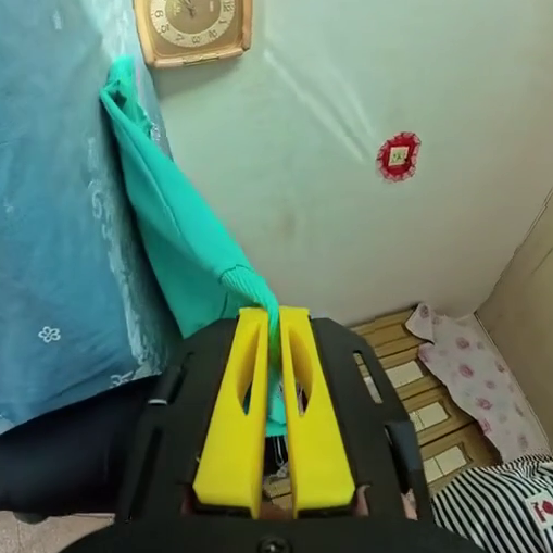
<question>Of point (530, 272) and point (168, 64), which is a longer way from the camera? Reply in plain English.</question>
<answer>From the camera's viewpoint, the farther of point (530, 272) and point (168, 64) is point (530, 272).</answer>
<question>What's the spatial distance between point (530, 272) and point (168, 64)? Reply in plain English.</question>
<answer>Taking depth into account, point (530, 272) and point (168, 64) are 3.62 m apart.</answer>
<question>Distance, point (430, 440) to point (545, 246)? Reply in plain English.</question>
<answer>As the crow flies, point (430, 440) to point (545, 246) is 2.29 m.</answer>
<question>Report the depth value at point (545, 246). Reply in plain English.</question>
<answer>From the viewpoint of this photo, point (545, 246) is 2.41 m away.</answer>
<question>Estimate depth: point (441, 162). Reply in plain English.</question>
<answer>The scene depth at point (441, 162) is 1.73 m.</answer>
<question>What's farther from the viewpoint: point (430, 440) or point (51, 141)? Reply in plain English.</question>
<answer>Of point (430, 440) and point (51, 141), the one with the larger depth is point (430, 440).</answer>
<question>Point (441, 162) and point (51, 141): distance? Reply in plain English.</question>
<answer>The actual distance between point (441, 162) and point (51, 141) is close to 2.04 m.</answer>
